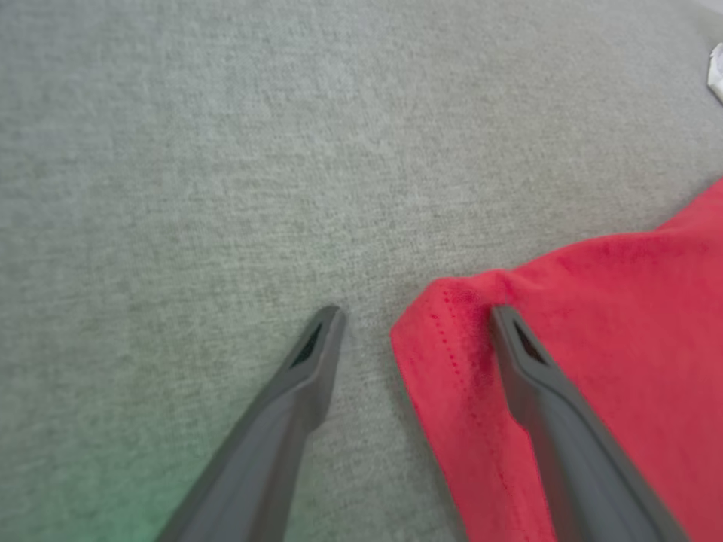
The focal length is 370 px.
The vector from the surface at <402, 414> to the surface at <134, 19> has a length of 12.6 centimetres.
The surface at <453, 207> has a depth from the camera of 10.9 centimetres.
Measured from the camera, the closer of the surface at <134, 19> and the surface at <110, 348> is the surface at <110, 348>.
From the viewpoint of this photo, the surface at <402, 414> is 9.0 centimetres away.
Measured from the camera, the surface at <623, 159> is 13.4 centimetres away.
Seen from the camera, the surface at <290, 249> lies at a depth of 9.4 centimetres.
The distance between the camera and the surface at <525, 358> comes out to 7.7 centimetres.
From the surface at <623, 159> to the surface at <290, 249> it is 13.3 centimetres.
